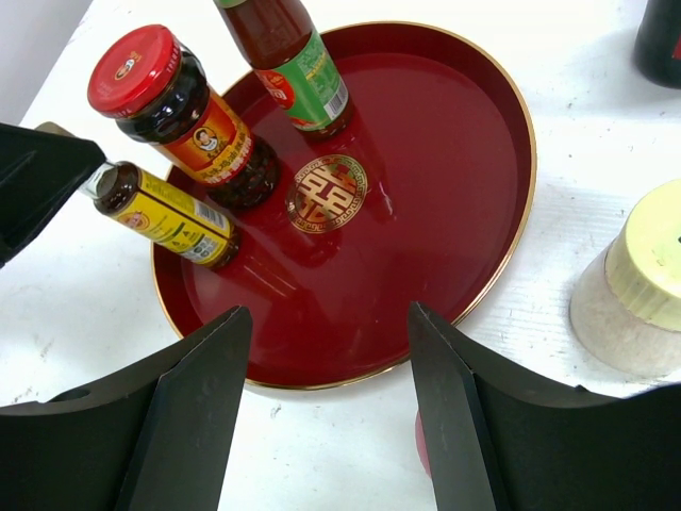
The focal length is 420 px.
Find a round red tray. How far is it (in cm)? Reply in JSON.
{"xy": [402, 210], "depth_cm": 29.6}
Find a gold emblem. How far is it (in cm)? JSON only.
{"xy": [327, 194], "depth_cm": 32.6}
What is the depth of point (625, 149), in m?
0.257
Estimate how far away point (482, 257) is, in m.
0.260
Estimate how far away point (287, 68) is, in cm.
28.0
